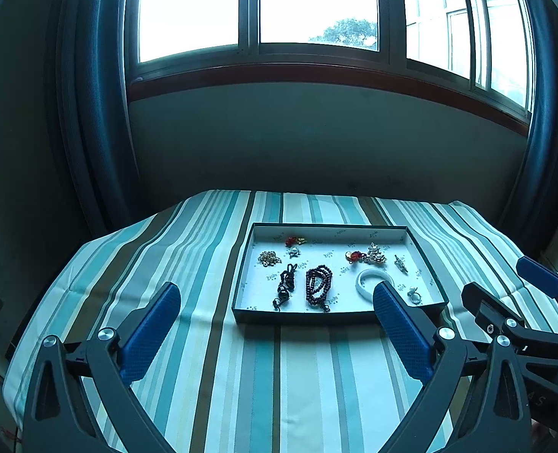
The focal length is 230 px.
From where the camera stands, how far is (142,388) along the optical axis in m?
0.21

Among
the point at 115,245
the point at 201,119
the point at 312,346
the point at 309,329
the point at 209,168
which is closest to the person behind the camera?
the point at 312,346

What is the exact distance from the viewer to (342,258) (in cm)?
42.5

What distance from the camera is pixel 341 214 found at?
1.840ft

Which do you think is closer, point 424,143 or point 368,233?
point 368,233

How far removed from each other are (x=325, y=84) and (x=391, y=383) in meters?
0.83

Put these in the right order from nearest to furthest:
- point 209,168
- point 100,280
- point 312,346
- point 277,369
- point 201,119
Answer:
point 277,369 → point 312,346 → point 100,280 → point 201,119 → point 209,168

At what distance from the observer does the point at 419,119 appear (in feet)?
2.36

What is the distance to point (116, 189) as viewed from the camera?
26.98 inches

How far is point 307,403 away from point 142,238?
49.5 cm

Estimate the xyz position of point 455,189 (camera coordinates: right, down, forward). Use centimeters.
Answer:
(84.0, -17.1, 87.0)

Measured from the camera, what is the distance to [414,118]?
2.364 feet

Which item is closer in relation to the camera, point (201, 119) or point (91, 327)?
point (91, 327)

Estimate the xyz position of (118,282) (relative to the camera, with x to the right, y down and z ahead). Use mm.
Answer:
(-302, 107, 356)

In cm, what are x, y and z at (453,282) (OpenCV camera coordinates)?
(33.9, 11.2, 35.3)

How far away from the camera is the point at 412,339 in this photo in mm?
72

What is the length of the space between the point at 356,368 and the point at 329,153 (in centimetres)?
74.4

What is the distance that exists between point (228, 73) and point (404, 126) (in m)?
0.68

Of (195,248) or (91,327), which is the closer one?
(91,327)

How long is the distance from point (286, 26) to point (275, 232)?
0.84m

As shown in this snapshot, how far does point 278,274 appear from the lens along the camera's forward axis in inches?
15.47

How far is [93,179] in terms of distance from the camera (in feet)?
2.02

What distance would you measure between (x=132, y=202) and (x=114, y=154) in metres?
0.21
